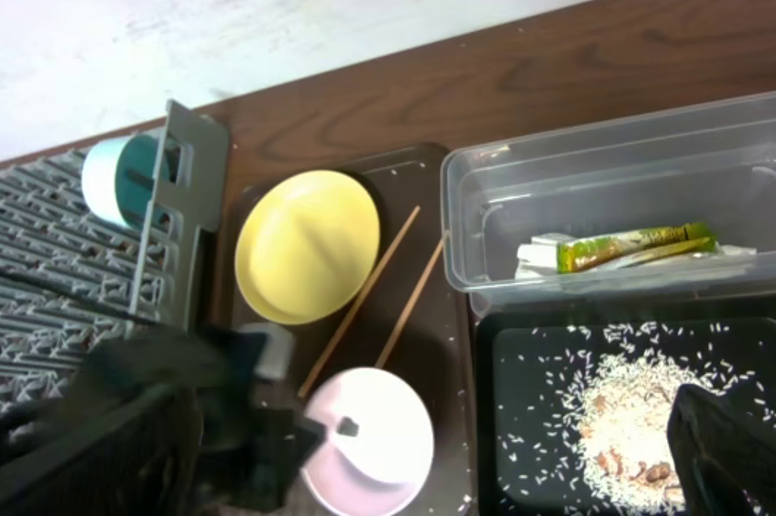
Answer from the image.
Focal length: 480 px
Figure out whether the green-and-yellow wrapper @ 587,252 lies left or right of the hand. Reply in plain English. Easy: right.
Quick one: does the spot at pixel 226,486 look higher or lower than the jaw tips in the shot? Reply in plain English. In the shot, the spot at pixel 226,486 appears lower than the jaw tips.
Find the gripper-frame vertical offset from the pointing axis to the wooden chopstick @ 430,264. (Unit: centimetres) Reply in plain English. Move the gripper 15.4 centimetres down.
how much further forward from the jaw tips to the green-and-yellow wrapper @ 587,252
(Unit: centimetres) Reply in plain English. Approx. 31.6 centimetres.
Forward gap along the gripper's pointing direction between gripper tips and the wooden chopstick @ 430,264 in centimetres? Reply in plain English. Approximately 38.5 centimetres.
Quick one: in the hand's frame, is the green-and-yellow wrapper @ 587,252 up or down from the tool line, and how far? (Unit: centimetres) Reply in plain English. Shift 10.8 centimetres down.
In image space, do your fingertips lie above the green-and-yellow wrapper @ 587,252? No.
